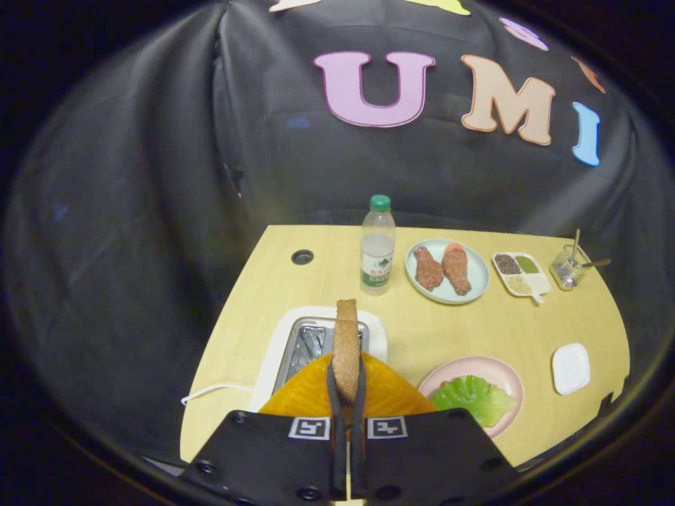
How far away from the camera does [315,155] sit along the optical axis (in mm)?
665

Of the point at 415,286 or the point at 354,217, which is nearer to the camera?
the point at 415,286

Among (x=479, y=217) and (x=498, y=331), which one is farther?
(x=479, y=217)

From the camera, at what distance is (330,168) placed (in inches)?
27.43

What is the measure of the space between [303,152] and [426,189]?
413 mm

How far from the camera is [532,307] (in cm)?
40.1

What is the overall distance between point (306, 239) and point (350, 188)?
242mm

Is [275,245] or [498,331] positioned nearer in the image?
[498,331]

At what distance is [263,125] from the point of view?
58.1 cm

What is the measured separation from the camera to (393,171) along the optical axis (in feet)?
2.218

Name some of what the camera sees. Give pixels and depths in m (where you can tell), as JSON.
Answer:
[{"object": "water bottle", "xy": [378, 246]}, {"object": "pink plate", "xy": [502, 371], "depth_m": 0.287}, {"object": "toaster", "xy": [308, 346], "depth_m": 0.243}, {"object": "leafy greens", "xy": [472, 398], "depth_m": 0.249}]

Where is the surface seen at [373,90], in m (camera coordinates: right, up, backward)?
(0.091, 0.532, -0.500)

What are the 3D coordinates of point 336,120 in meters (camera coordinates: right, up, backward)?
(-0.010, 0.449, -0.584)

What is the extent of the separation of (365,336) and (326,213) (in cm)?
63.7

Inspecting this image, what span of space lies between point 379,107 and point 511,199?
56.8 centimetres

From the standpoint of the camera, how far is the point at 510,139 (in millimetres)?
496

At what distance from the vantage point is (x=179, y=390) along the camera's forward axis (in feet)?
1.919

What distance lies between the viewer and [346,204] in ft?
2.569
